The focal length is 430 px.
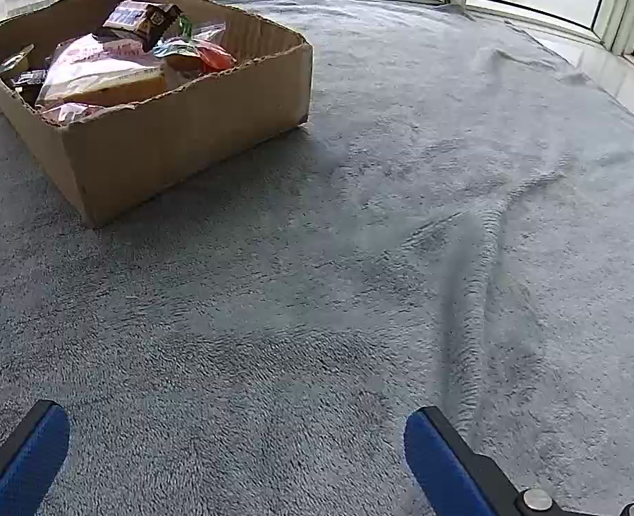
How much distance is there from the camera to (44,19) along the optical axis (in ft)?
0.964

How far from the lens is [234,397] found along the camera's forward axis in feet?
0.508

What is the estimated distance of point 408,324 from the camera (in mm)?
189

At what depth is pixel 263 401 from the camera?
15.6 centimetres

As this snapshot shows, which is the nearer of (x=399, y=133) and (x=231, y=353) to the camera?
(x=231, y=353)

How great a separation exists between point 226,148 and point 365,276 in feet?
0.354

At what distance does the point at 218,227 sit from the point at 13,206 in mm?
126

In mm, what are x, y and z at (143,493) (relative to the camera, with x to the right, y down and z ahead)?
(-58, 82, 123)

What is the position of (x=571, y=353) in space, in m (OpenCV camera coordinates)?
(0.138, 0.046, 0.195)

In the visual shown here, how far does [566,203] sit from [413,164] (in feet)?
0.423

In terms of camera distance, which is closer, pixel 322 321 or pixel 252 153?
pixel 322 321

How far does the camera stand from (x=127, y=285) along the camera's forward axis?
180mm

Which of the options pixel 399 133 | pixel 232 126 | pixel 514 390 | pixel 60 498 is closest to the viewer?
pixel 60 498

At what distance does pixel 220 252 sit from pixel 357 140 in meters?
0.136

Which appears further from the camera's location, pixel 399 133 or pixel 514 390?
pixel 399 133

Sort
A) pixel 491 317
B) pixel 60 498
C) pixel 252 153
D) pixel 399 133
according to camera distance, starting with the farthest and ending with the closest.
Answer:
pixel 399 133 → pixel 252 153 → pixel 491 317 → pixel 60 498

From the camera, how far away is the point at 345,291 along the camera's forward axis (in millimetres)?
197

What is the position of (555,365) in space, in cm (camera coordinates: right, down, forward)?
(12.4, 5.0, 18.8)

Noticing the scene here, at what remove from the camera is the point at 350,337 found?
180mm

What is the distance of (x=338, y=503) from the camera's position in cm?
13.4

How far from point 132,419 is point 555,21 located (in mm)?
1149

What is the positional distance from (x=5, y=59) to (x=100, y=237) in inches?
10.13

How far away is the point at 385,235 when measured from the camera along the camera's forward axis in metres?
0.225
